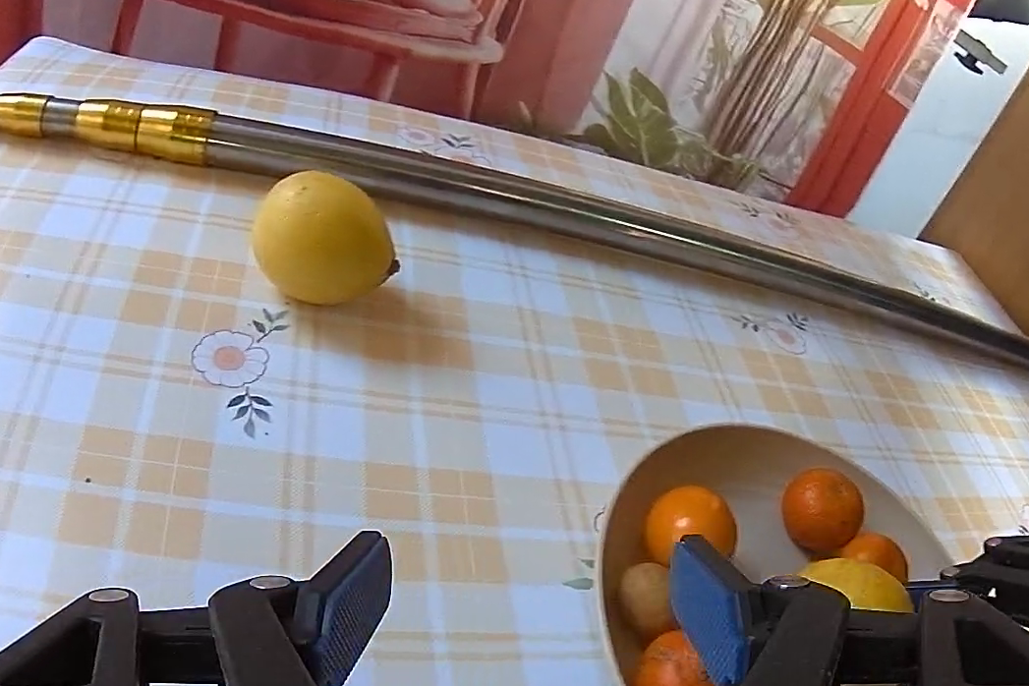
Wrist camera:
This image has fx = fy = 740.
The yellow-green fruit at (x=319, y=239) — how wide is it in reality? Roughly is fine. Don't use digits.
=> Five centimetres
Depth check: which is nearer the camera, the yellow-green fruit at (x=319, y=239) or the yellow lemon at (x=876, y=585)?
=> The yellow lemon
